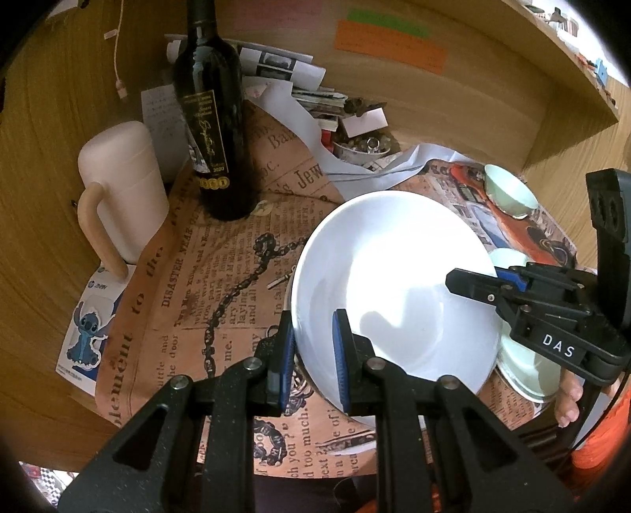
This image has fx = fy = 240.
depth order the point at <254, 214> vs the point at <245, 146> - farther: the point at <254, 214>
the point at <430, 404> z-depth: 6.2 centimetres
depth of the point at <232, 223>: 28.6 centimetres
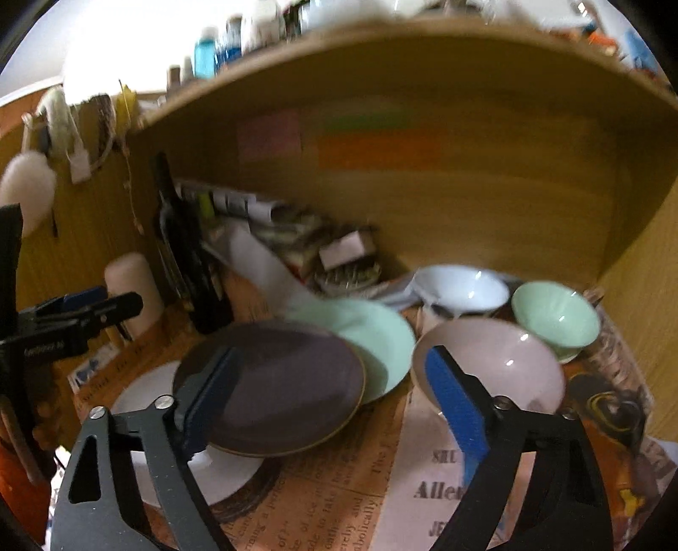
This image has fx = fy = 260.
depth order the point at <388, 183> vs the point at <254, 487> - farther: the point at <388, 183>
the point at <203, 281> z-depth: 35.4 centimetres
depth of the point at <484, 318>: 27.7 centimetres
